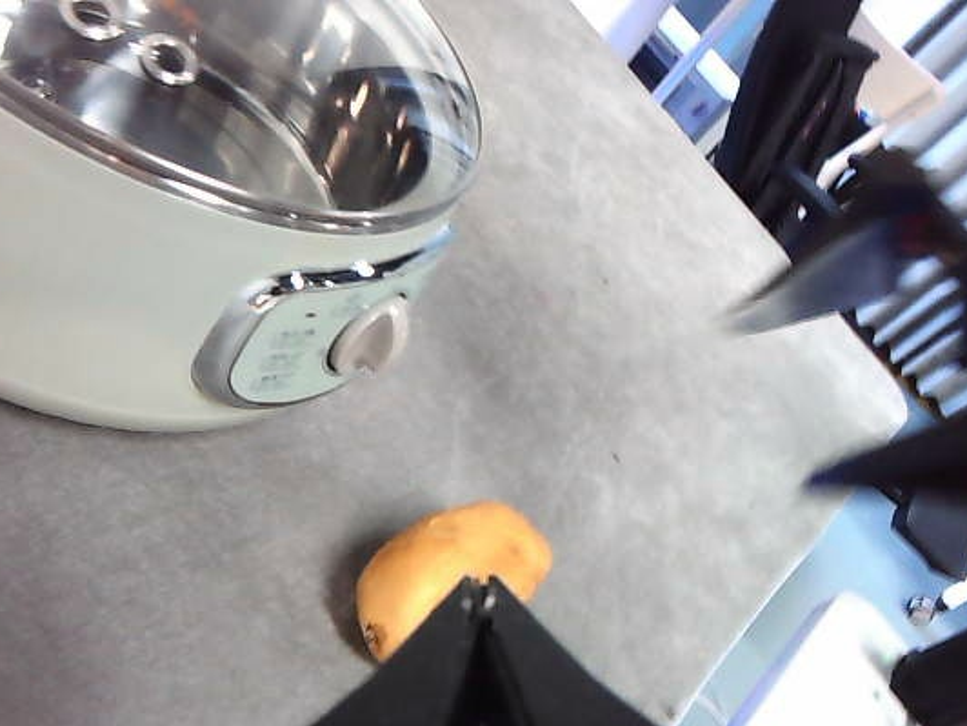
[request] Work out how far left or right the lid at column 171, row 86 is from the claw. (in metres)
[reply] 0.144 left
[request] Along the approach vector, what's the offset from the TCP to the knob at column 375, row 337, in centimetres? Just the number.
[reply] 19.5
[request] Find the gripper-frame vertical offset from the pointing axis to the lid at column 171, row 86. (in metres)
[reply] 0.090 up
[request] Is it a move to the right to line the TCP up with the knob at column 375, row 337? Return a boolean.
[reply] false
